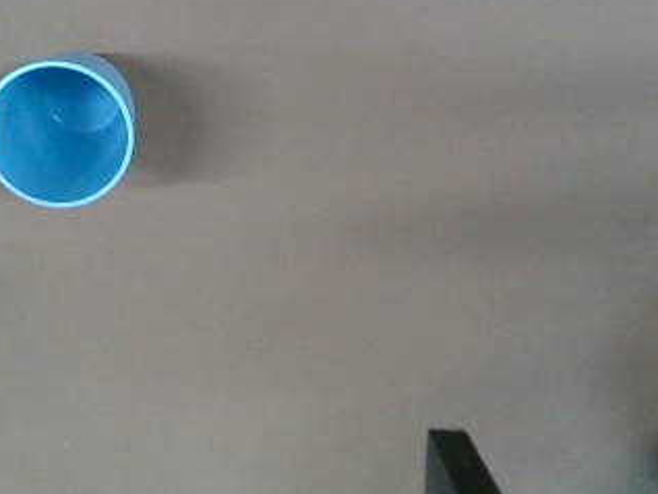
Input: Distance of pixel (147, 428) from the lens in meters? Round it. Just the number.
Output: 0.59
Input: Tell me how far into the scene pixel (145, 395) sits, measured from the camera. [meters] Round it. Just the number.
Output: 0.58
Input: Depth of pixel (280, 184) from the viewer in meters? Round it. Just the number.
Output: 0.53
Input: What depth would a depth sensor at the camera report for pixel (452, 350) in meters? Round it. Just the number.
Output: 0.59
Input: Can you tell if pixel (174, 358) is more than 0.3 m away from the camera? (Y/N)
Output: Y
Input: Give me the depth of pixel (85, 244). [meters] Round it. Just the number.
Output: 0.53
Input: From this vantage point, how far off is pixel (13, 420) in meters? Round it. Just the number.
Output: 0.58
